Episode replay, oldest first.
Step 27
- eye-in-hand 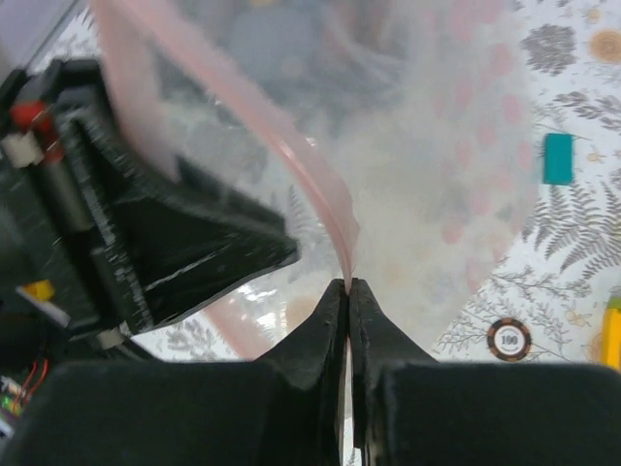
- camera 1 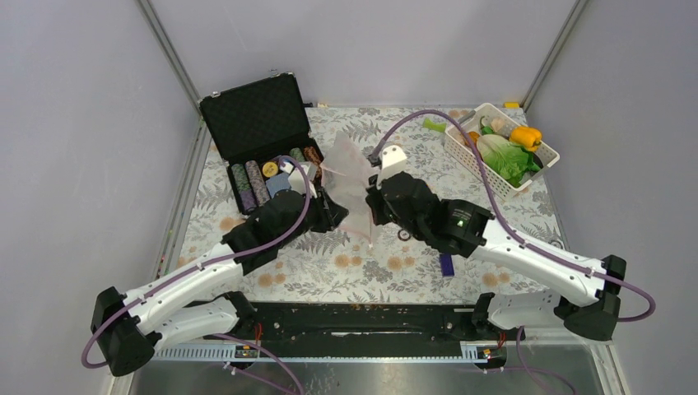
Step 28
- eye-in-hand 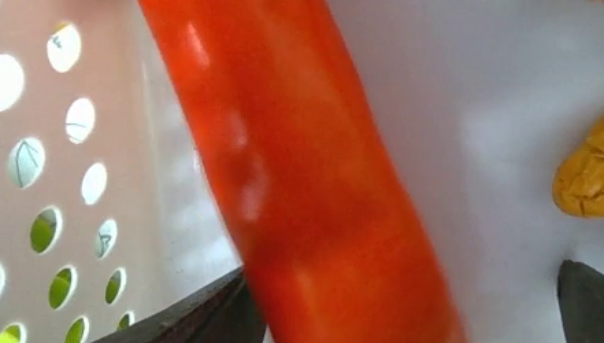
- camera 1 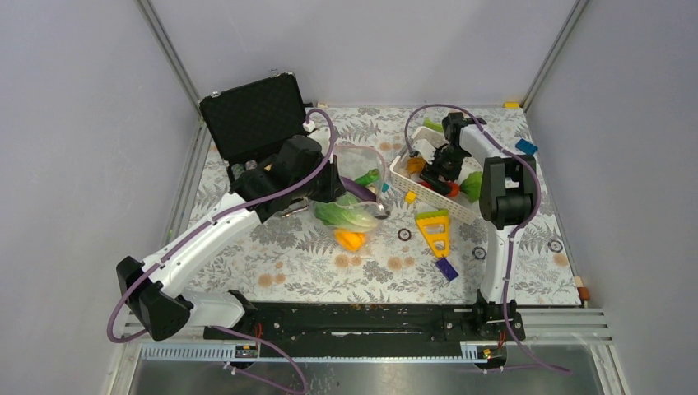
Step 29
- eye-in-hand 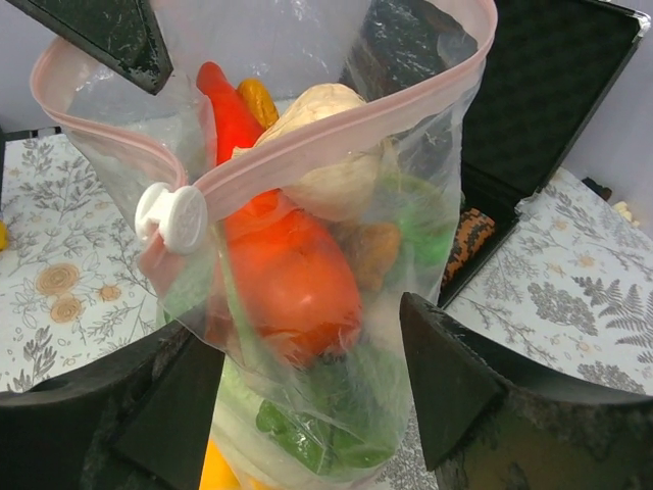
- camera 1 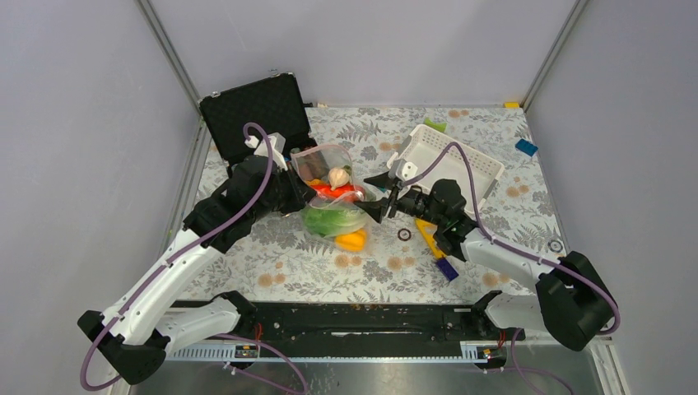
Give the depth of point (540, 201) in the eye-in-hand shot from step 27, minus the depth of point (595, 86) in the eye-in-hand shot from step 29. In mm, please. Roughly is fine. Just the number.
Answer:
-61
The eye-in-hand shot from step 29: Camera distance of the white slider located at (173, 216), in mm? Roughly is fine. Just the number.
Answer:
86
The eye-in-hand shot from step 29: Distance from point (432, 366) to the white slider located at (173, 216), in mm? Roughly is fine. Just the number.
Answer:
70
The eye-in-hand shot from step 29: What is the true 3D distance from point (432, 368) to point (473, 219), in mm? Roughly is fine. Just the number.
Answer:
388
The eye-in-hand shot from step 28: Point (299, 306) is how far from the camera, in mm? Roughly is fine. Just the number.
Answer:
115
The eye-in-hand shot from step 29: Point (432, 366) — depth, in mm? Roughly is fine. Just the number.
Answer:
108
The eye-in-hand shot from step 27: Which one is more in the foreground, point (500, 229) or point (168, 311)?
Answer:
point (168, 311)
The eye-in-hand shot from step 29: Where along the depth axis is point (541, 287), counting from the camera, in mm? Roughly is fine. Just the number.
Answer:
469
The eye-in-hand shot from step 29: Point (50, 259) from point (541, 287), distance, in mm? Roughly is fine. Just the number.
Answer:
506
